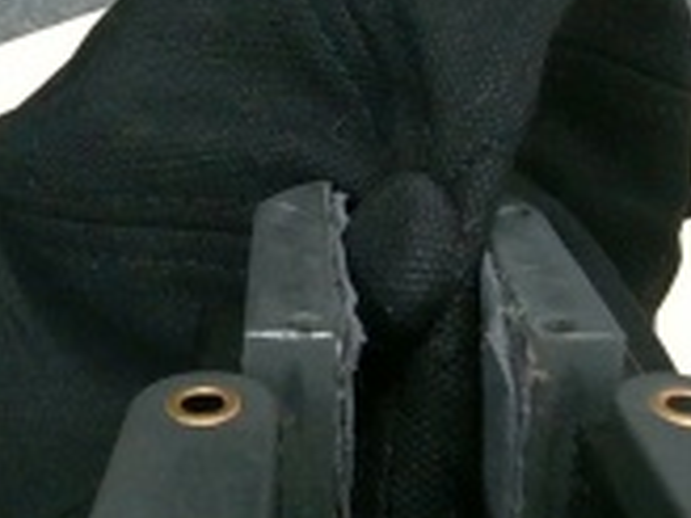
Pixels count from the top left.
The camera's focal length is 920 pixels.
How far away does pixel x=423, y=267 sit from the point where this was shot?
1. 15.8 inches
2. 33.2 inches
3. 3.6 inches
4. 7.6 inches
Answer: 3. 3.6 inches
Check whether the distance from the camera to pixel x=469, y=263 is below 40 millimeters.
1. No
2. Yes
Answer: 1. No
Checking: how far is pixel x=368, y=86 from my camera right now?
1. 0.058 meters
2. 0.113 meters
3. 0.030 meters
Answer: 2. 0.113 meters
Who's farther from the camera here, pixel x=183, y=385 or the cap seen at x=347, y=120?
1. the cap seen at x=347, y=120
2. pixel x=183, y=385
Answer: 1. the cap seen at x=347, y=120
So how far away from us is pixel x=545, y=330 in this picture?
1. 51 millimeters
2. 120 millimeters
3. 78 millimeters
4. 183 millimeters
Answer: 3. 78 millimeters
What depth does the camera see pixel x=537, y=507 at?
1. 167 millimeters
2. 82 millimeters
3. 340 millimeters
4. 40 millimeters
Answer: 2. 82 millimeters
